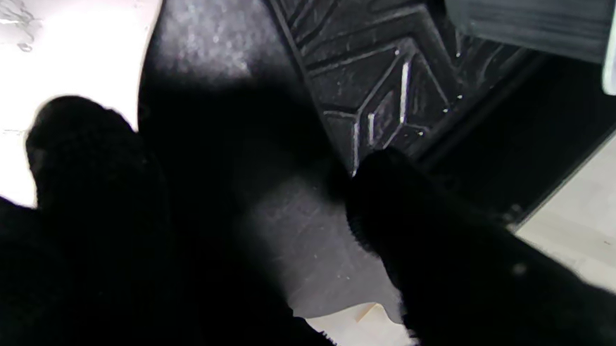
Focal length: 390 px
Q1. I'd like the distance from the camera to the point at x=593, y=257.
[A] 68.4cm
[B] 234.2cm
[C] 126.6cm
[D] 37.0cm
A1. [A] 68.4cm

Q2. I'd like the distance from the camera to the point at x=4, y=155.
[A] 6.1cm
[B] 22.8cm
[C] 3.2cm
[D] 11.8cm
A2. [B] 22.8cm

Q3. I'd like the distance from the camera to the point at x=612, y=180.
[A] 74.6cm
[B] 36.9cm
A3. [A] 74.6cm

